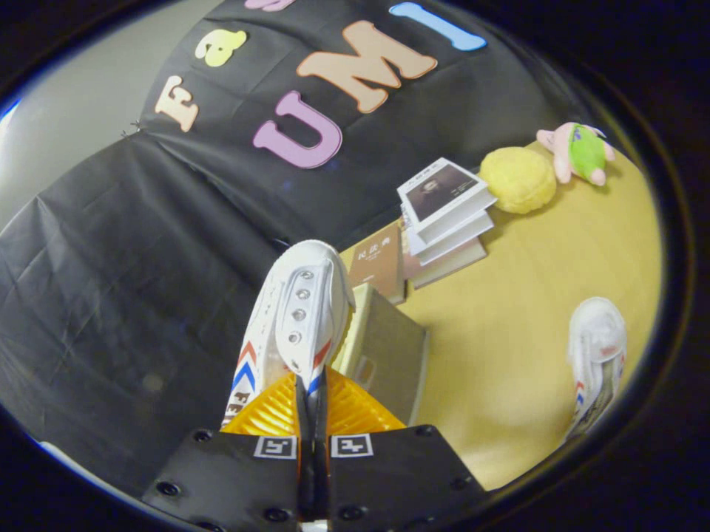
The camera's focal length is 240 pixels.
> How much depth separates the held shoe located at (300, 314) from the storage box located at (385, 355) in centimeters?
14.1 centimetres.
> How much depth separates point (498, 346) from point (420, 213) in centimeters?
19.1 centimetres.
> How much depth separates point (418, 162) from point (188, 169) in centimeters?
18.9 centimetres.
